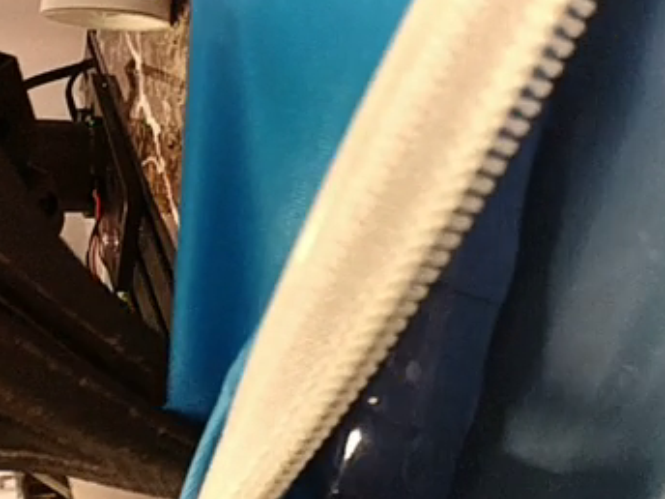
<question>In three-dimensional space, how far apart are the racket handle at (377, 472) and the point at (600, 395), in mm?</question>
<answer>32 millimeters</answer>
<question>i need the depth for the point at (557, 248)
I need it in mm.</question>
<answer>86 millimeters</answer>
<question>How far off is the racket handle at (377, 472) from whoever took this picture, in mm?</question>
<answer>83 millimeters</answer>
<question>Quick one: depth of the point at (501, 221), in mm?</question>
<answer>81 millimeters</answer>
<question>Please report the distance between the lens and the point at (173, 211). I need it in mm.</question>
<answer>301 millimeters</answer>
<question>Camera-to-point at (600, 395) range, in mm?</question>
<answer>84 millimeters</answer>
<question>between the point at (151, 254) and the point at (10, 275) which is further from camera</question>
<answer>the point at (151, 254)</answer>
<question>Is the point at (443, 476) more than 180 millimeters from where the picture was taken? Return a boolean.</question>
<answer>false</answer>
